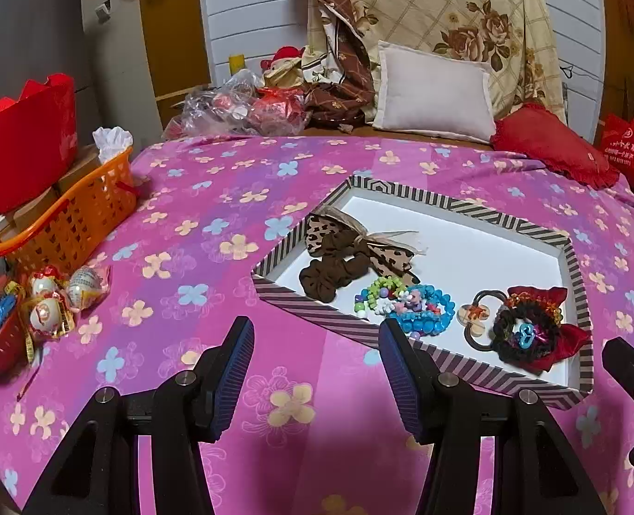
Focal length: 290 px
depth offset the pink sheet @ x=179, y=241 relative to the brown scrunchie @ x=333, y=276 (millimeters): 95
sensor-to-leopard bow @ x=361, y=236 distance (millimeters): 299
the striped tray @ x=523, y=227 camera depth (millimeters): 301
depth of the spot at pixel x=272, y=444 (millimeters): 176
